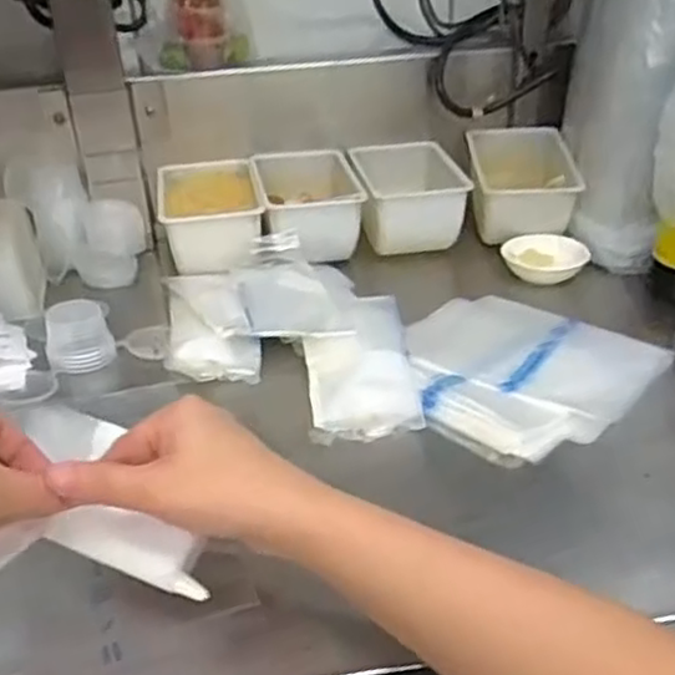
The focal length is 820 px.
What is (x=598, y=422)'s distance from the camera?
53.0cm

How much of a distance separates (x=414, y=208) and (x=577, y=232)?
0.15 meters

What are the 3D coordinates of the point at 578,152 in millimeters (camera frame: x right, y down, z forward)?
(217, -161, 771)

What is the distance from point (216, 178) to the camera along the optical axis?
78.3 centimetres

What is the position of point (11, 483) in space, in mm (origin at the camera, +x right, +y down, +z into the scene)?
(-149, 68, 365)

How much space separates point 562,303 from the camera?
0.75 metres

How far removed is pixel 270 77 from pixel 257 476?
1.875 feet

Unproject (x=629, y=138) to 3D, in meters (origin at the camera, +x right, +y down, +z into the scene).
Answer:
(0.234, -0.154, 0.690)

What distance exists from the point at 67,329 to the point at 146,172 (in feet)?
0.74

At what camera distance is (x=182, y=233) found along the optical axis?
2.308 ft

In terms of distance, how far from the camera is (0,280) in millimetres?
688

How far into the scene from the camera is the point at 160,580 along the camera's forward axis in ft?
1.29

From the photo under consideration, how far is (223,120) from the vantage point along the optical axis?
0.82m

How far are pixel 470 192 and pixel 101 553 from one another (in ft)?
1.62

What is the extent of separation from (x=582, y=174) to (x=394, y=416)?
0.33 metres

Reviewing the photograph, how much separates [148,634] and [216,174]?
0.47 m

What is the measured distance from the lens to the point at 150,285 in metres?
0.79

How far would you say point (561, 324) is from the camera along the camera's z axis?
637 millimetres

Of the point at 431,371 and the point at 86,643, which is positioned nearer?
the point at 86,643
